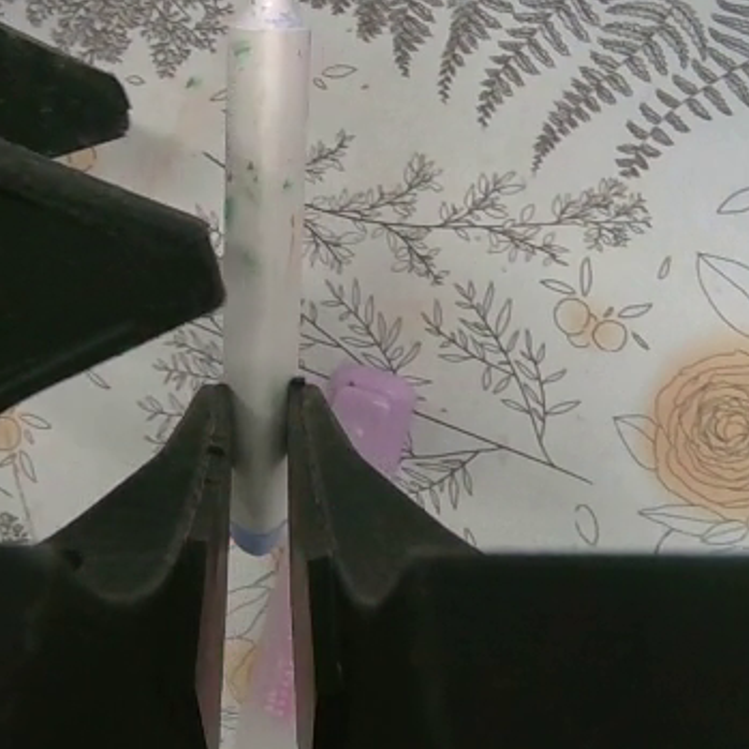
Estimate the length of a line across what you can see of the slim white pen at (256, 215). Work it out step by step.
Real size ≈ 1.2 cm
Edge pixels: (227, 214), (302, 217)
Size in pixels = √((302 - 227)² + (217 - 214)²) = 75 px
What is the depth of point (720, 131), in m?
0.208
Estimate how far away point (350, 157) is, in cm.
23.5
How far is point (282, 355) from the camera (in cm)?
13.9
